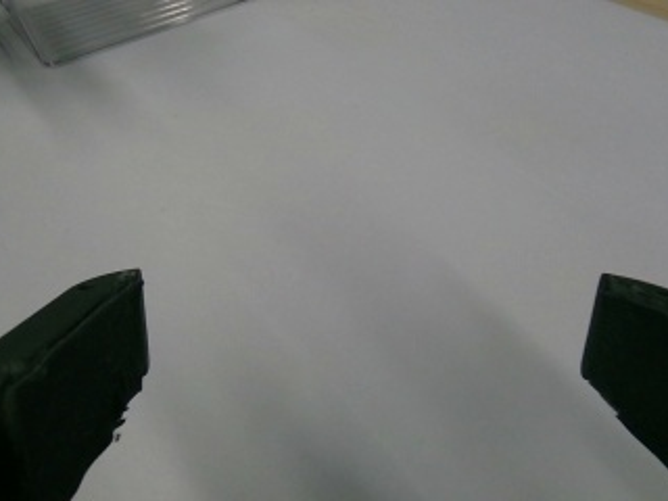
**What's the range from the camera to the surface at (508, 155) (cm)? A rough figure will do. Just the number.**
24

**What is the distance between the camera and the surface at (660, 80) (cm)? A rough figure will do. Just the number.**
28

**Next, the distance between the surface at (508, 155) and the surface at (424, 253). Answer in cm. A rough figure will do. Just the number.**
8

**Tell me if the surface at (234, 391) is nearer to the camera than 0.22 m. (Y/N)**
Y

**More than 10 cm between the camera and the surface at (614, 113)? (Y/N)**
Y

